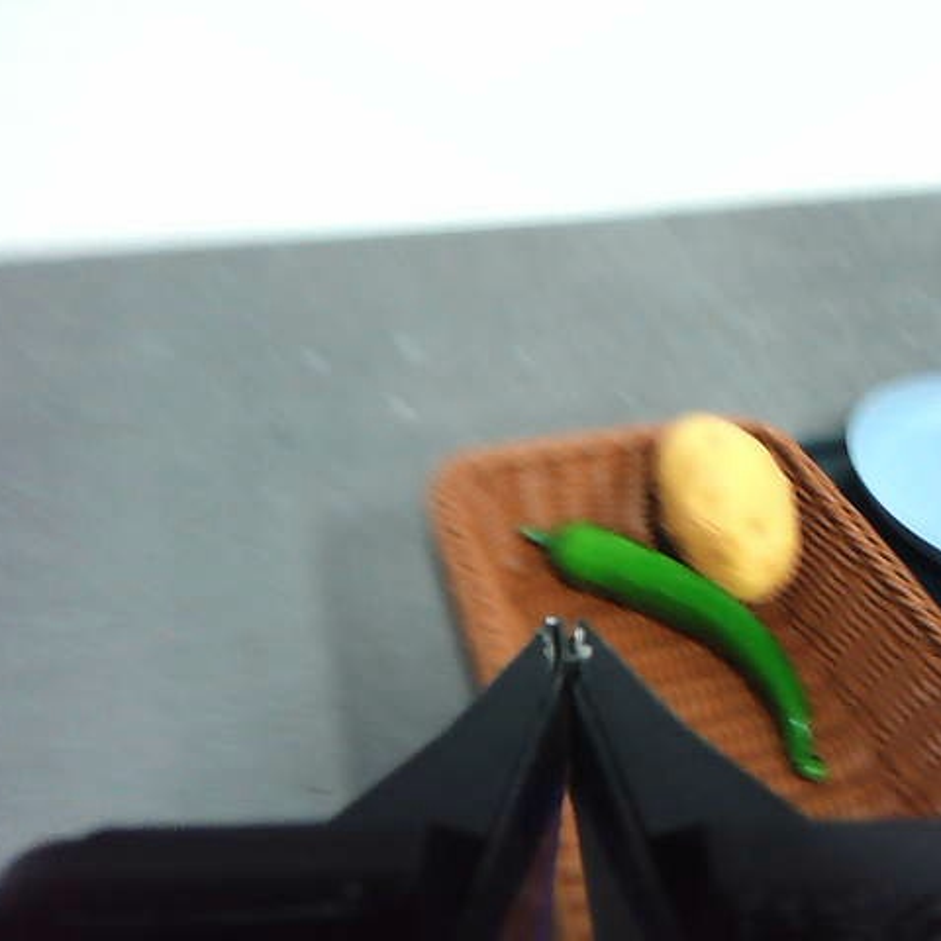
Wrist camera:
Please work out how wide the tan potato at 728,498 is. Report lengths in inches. Probably around 2.5 in.
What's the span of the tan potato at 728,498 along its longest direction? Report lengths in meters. close to 0.096 m
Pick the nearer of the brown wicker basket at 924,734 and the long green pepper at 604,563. The brown wicker basket sits closer.
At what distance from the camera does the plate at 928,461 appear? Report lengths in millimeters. Roughly 558 mm from the viewpoint.
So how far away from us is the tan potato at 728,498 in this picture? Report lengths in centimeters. Its depth is about 41.6 cm.
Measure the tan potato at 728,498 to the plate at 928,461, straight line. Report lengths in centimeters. Close to 20.7 cm.
